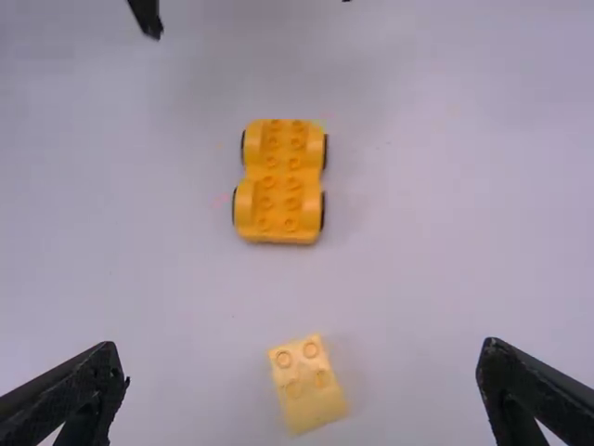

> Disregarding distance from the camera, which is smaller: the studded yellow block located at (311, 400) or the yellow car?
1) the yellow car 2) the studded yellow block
2) the studded yellow block
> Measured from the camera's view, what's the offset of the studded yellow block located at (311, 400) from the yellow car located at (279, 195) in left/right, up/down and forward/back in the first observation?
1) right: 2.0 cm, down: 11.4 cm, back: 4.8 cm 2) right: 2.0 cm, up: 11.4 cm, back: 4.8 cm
1) right: 2.0 cm, down: 11.4 cm, back: 4.8 cm
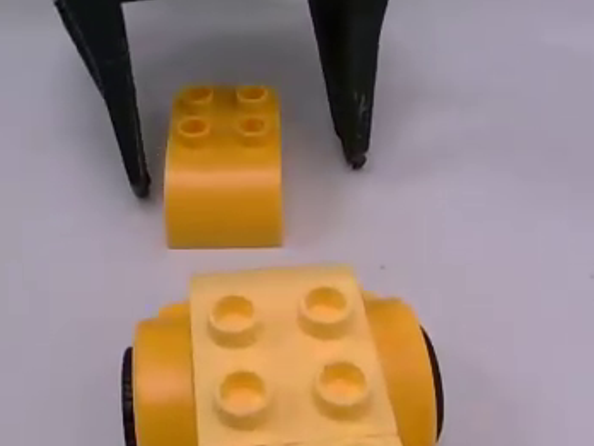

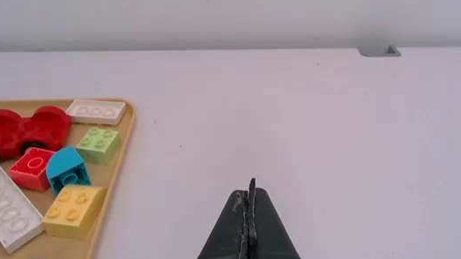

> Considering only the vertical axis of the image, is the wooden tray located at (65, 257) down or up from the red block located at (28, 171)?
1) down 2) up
1) down
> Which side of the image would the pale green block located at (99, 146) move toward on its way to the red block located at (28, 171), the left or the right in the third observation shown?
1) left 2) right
1) left
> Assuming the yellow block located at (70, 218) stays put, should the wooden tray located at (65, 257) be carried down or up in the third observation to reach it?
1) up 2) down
1) up
